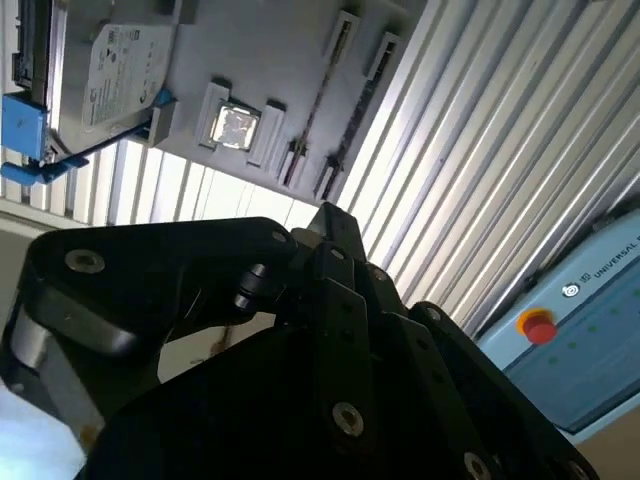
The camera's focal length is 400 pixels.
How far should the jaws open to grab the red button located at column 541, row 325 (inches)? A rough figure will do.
1 inch
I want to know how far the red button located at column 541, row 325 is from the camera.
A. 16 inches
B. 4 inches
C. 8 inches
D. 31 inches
A
